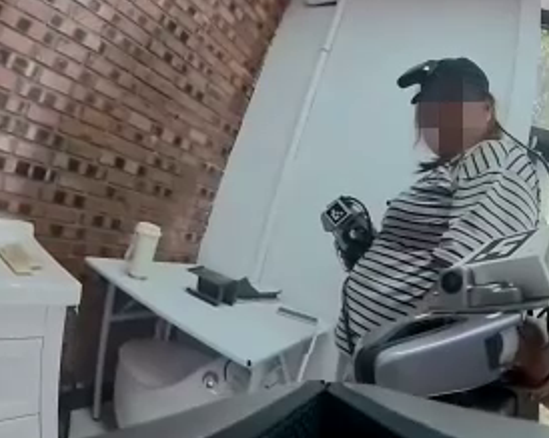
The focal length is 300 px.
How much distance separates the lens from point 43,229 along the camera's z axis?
113.3 centimetres

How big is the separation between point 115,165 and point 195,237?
647mm

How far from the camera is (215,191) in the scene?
6.088 ft

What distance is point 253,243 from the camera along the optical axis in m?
1.627

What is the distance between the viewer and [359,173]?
142.2 cm

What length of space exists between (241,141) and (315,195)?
0.615 m

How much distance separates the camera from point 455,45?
4.256ft

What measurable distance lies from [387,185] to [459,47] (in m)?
0.869

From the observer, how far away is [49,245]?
3.819 feet

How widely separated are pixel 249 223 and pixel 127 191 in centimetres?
64.3

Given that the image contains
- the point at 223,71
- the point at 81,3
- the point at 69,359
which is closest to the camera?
the point at 81,3

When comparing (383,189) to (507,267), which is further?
(383,189)

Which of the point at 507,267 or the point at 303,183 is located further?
the point at 303,183

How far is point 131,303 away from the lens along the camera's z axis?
1.330 m

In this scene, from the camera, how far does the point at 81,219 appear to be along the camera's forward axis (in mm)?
1259

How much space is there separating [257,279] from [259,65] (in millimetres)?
1353

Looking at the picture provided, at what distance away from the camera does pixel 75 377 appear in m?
1.289

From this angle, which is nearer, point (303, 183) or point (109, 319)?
point (109, 319)

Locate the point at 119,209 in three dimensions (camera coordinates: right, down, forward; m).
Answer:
(-0.742, -0.051, 1.396)

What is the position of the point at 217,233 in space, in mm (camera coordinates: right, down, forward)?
(-333, 80, 1759)

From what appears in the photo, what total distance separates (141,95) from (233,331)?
113.7 cm

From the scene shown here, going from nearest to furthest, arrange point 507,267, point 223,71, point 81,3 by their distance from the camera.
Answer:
point 507,267 → point 81,3 → point 223,71

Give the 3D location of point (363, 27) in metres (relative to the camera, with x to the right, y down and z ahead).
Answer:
(0.498, -1.155, 1.579)
